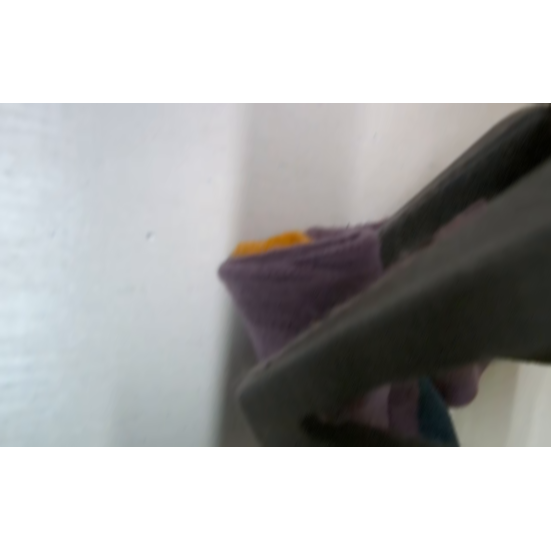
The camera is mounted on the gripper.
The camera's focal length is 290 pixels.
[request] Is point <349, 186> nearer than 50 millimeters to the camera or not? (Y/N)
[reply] N
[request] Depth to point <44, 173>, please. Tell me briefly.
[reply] 77 millimeters from the camera.
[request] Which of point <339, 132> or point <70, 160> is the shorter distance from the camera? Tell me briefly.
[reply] Point <70, 160>, by the look of it.
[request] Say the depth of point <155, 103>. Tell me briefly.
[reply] Looks like 81 millimeters.
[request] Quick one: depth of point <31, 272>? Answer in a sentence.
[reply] Point <31, 272> sits about 79 millimeters away.
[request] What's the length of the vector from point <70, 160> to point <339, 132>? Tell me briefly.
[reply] Around 76 millimeters, point to point.
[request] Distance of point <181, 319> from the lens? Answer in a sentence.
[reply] Point <181, 319> sits about 91 millimeters away.
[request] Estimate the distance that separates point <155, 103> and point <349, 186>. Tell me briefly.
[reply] 62 millimeters
